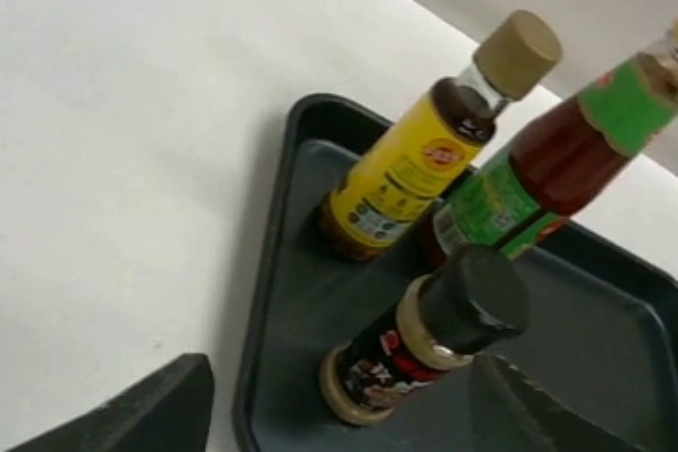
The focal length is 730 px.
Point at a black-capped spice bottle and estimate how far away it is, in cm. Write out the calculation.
Location: (452, 312)
Endpoints: (399, 300), (444, 374)
Size in pixels = √((444 - 399)² + (374 - 300)²) = 87 px
Actual size ≈ 3.5 cm
Depth = focal length · actual size / size in pixels = 730 · 3.5 / 87 = 29.4 cm
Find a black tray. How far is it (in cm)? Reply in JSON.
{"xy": [619, 346], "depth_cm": 49.5}
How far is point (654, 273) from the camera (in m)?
0.523
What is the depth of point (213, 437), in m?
0.304
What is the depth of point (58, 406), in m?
0.275
